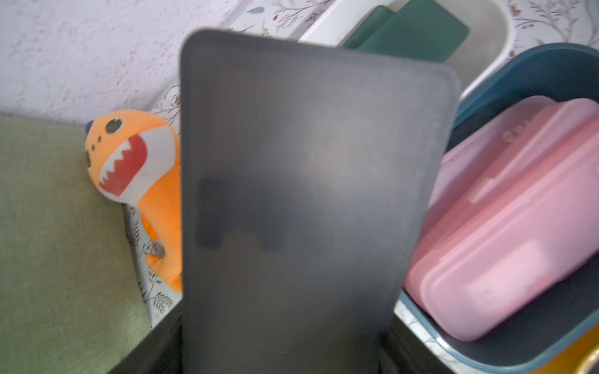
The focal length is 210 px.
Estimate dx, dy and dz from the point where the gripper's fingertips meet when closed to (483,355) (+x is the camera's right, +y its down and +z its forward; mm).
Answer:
(154, 73, 66)

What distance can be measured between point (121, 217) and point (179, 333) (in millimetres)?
307

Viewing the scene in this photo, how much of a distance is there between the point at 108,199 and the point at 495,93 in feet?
1.556

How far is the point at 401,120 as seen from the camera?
0.180 feet

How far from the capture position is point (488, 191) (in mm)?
197

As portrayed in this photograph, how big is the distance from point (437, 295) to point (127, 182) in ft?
1.049

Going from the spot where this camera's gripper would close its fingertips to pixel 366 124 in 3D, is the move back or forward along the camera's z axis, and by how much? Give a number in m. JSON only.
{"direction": "back", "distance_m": 0.040}

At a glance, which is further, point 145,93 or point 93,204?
point 145,93

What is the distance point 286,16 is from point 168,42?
187 mm

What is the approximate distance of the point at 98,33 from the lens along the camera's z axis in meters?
0.268

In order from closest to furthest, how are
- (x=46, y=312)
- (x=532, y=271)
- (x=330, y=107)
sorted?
(x=330, y=107)
(x=532, y=271)
(x=46, y=312)

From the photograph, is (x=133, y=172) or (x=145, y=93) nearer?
(x=133, y=172)

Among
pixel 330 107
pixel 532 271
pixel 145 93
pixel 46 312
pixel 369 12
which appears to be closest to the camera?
pixel 330 107

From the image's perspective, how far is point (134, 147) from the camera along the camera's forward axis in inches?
9.16

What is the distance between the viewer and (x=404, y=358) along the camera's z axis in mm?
68

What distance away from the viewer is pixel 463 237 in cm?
18.1

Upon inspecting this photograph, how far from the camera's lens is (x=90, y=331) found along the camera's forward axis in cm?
21.5

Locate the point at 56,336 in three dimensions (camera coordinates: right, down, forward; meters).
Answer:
(-0.209, 0.130, 0.190)

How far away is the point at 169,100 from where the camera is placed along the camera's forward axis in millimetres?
338

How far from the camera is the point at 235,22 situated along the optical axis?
331 millimetres

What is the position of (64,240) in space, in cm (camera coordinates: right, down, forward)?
(-23.7, 5.6, 22.5)

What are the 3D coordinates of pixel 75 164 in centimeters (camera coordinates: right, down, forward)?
(-27.1, -2.5, 27.0)

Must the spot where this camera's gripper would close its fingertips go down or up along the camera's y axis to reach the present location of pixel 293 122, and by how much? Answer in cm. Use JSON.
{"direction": "up", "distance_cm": 6.6}

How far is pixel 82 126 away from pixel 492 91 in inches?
20.90

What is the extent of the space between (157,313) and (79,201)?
171mm

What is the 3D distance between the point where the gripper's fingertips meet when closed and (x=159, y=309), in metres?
0.288

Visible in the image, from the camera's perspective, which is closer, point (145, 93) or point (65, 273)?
point (65, 273)
